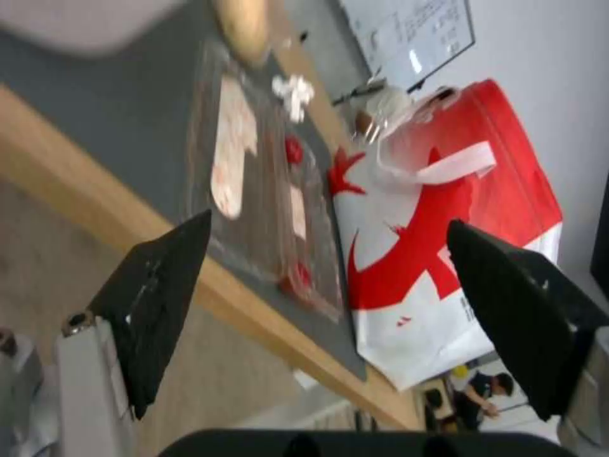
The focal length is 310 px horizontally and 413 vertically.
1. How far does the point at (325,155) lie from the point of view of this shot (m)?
Around 0.649 m
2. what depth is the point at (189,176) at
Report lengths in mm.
Around 240 mm
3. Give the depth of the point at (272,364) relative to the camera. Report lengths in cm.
Around 150.9 cm
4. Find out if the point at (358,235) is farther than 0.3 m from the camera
Yes
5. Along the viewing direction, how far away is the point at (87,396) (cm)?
Around 6.1 cm
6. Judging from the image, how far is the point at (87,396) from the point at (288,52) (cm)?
Around 65.1 cm
